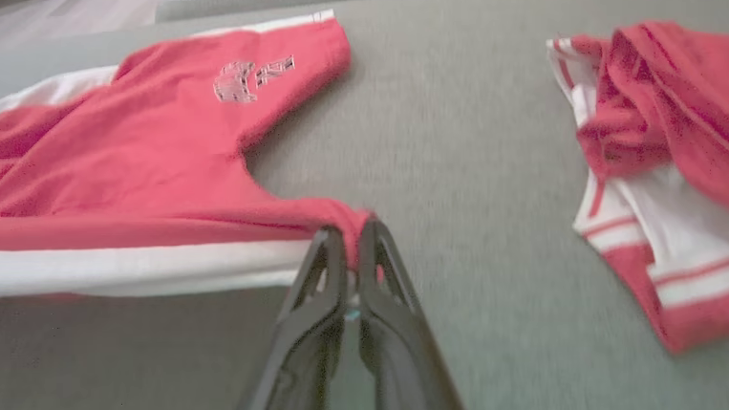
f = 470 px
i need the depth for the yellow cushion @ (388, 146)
Not visible.
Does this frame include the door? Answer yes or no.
No.
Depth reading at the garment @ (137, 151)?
About 11.2 inches.
